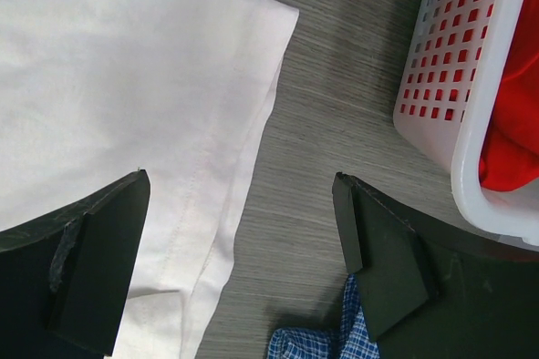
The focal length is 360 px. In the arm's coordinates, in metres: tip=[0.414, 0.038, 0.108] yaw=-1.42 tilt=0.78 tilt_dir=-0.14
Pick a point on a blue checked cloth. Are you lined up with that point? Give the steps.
Blue checked cloth: pixel (290, 343)
Going straight down, the gripper lands at: (206, 149)
Offset right in the picture ~ 0.054 m
Offset up in the picture ~ -0.133 m
Picture right, in the arm's axes = (cos(yaw), sin(yaw)) = (cos(-1.42), sin(-1.42)) = (0.150, -0.989)
Picture up, in the arm's axes = (-sin(yaw), cos(yaw)) = (0.989, 0.150)
Move = offset right * picture right + offset up * picture up = 0.054 * (0.150, -0.989) + (-0.133) * (0.989, 0.150) = (-0.123, -0.073) m
Goal = tip + move = (0.414, 0.038) + (-0.123, -0.073) = (0.291, -0.035) m
Distance to move = sqrt((-0.123)**2 + (-0.073)**2) = 0.143 m
Lined up (within 0.02 m)? 0.143 >= 0.02, so no
